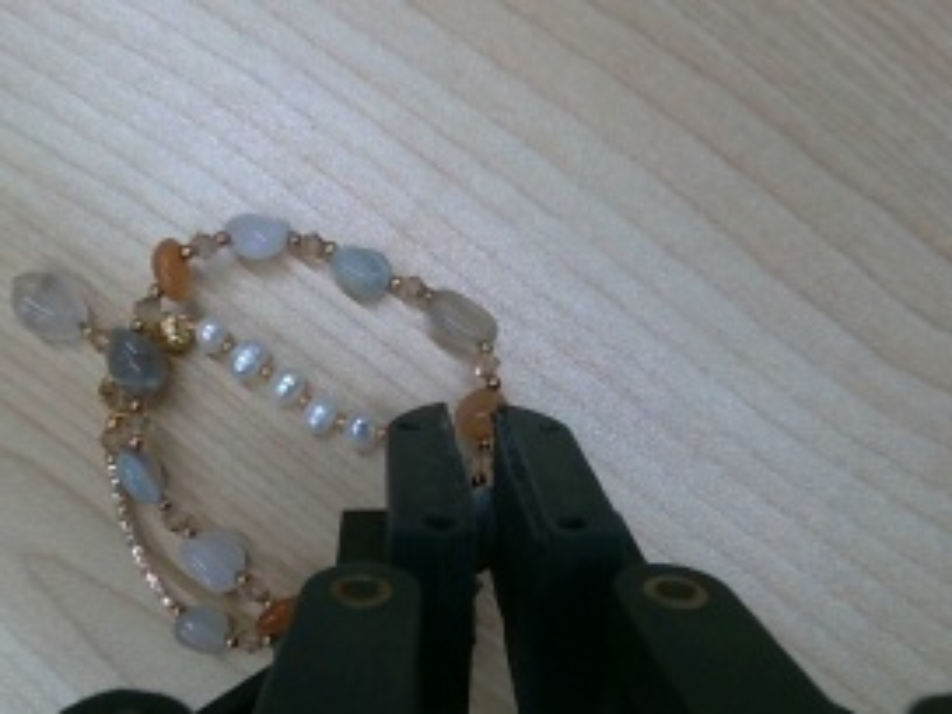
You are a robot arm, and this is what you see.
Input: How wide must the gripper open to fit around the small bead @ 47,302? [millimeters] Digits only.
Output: 12
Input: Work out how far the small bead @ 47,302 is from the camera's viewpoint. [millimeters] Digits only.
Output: 122
